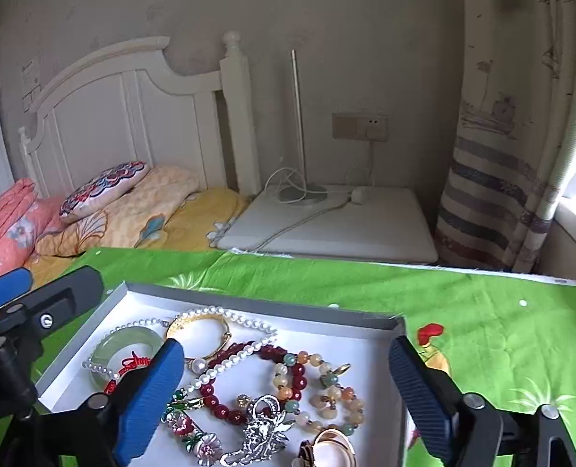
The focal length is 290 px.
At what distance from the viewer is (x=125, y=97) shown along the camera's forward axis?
0.94 m

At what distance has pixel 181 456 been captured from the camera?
0.15 meters

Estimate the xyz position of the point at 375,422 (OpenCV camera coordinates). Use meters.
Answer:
(0.061, 0.129, 0.164)

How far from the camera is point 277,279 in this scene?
1.045ft

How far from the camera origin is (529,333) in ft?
0.67

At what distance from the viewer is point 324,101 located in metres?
0.86

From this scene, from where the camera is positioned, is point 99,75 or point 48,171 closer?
point 99,75

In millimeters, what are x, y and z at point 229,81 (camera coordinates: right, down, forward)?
(-184, -495, 837)

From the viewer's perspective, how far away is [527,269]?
0.38 metres

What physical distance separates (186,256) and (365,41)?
81.4 centimetres

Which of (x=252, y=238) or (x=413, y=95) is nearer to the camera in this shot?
(x=252, y=238)

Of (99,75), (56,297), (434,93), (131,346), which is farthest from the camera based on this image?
(99,75)

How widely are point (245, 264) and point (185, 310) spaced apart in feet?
0.31

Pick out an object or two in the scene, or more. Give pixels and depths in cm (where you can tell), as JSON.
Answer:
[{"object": "silver brooch", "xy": [262, 431], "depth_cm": 15.7}, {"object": "gold ring", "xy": [328, 464]}]

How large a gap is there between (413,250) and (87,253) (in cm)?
66.1

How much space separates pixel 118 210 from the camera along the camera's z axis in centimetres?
77.6

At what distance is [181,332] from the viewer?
25.5 cm

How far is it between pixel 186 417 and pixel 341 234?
57.0 centimetres
